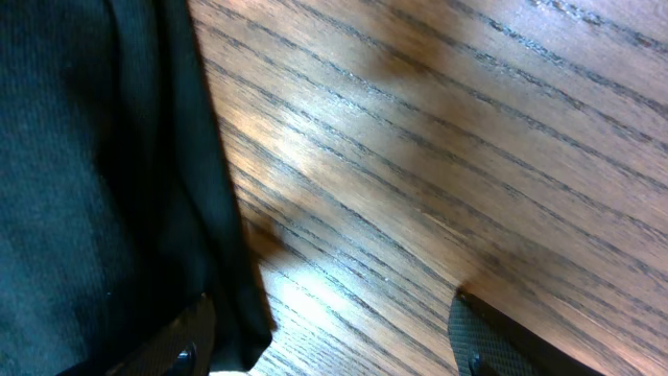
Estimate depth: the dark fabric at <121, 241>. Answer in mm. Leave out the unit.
88
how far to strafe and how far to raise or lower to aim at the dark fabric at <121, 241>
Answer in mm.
left 55 / up 21
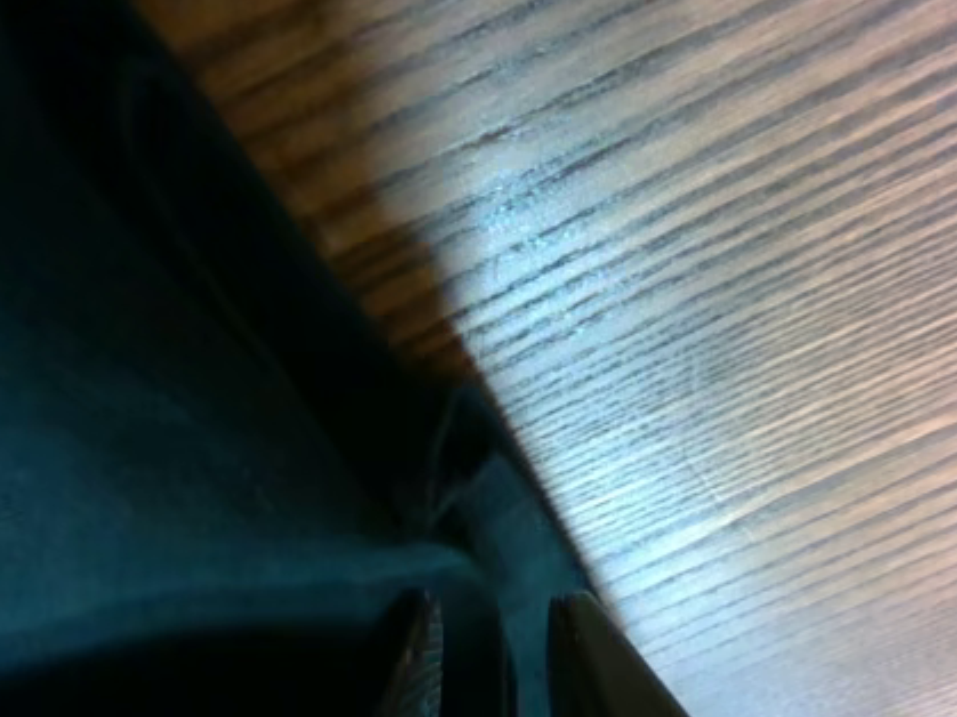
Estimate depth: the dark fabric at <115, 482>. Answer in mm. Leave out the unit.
112
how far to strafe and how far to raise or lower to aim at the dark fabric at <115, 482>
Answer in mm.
left 57 / up 7
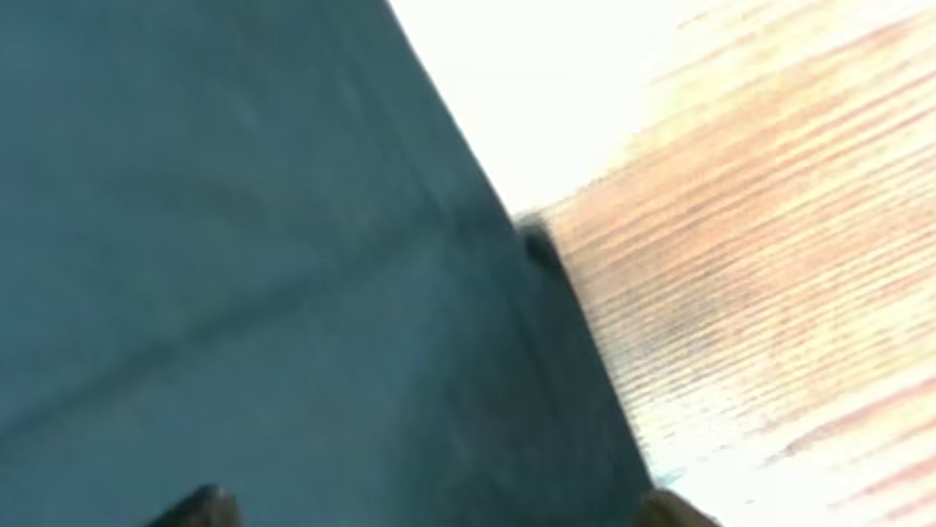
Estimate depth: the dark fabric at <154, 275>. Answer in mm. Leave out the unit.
225
